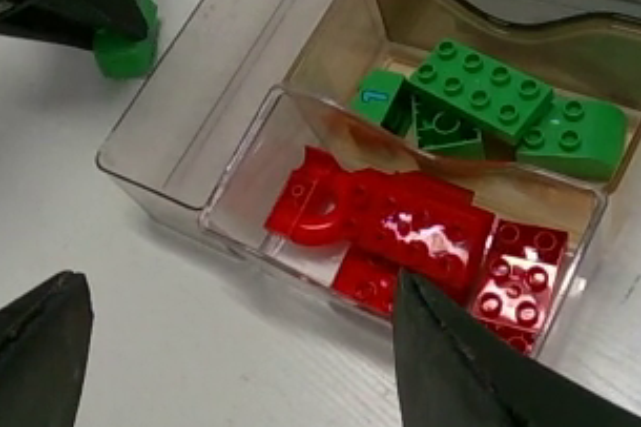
Q1. Could the gripper sweep through the whole right half of the photo and hit the green lego at (459, 78)?
A1. Yes.

Q2. Which way should the green lego at (459, 78) be pushed to move it toward the middle of the photo, right or left?
A2. Left.

